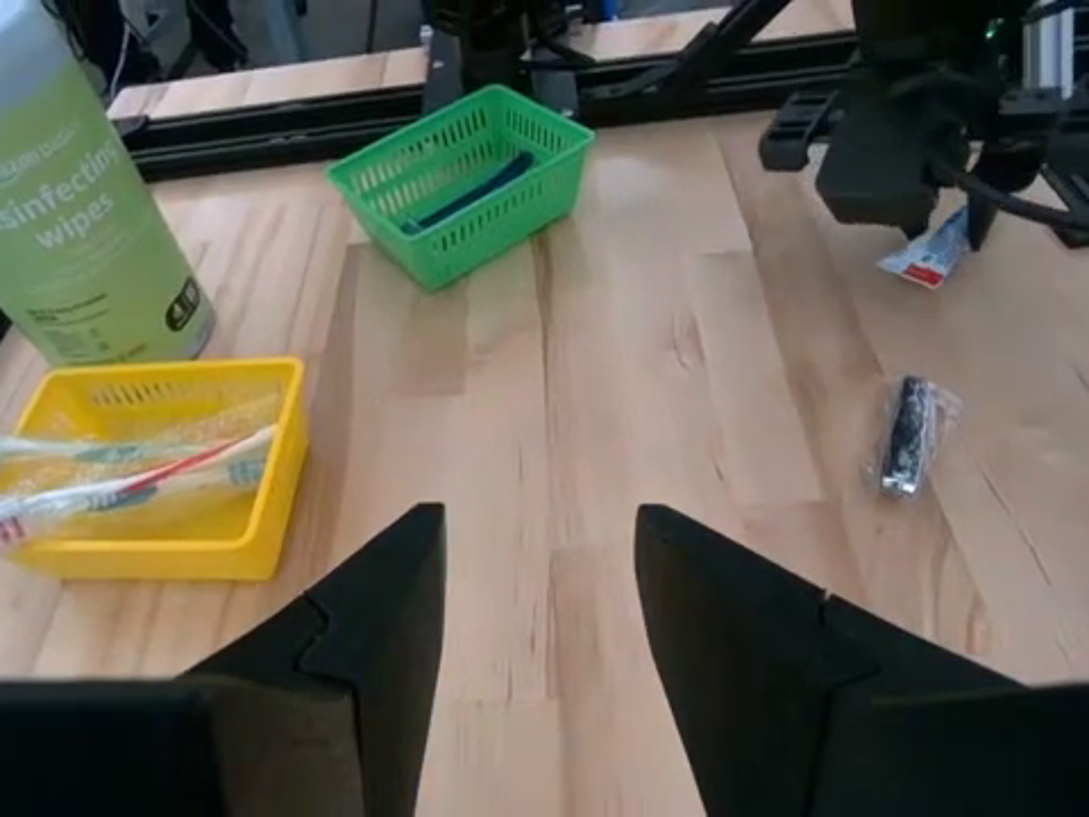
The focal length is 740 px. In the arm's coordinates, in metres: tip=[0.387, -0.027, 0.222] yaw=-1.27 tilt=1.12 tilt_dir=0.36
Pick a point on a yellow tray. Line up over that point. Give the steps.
Yellow tray: at (155, 464)
Spot straight below the gripper: below the picture
Error right in the picture ≈ -0.201 m
Error up in the picture ≈ 0.183 m
Picture right, in the arm's axes = (cos(yaw), sin(yaw)) = (cos(-1.27), sin(-1.27)) = (0.296, -0.955)
Picture up, in the arm's axes = (-sin(yaw), cos(yaw)) = (0.955, 0.296)
Move = error right × picture right + error up × picture up = -0.201 × (0.296, -0.955) + 0.183 × (0.955, 0.296) = (0.115, 0.246) m
Goal = tip + move = (0.387, -0.027) + (0.115, 0.246) = (0.502, 0.219) m
Length of the move = √(0.115² + 0.246²) = 0.272 m
Lined up to begin with (within 0.02 m)? 0.272 ≥ 0.02, so no
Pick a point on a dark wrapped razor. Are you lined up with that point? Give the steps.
Dark wrapped razor: at (908, 432)
Spot straight below the gripper: below the picture
Error right in the picture ≈ 0.176 m
Error up in the picture ≈ 0.181 m
Picture right, in the arm's axes = (cos(yaw), sin(yaw)) = (cos(-1.27), sin(-1.27)) = (0.296, -0.955)
Picture up, in the arm's axes = (-sin(yaw), cos(yaw)) = (0.955, 0.296)
Move = error right × picture right + error up × picture up = 0.176 × (0.296, -0.955) + 0.181 × (0.955, 0.296) = (0.225, -0.115) m
Goal = tip + move = (0.387, -0.027) + (0.225, -0.115) = (0.612, -0.142) m
Length of the move = √(0.225² + (-0.115)²) = 0.253 m
Lined up (within 0.02 m)? 0.253 ≥ 0.02, so no
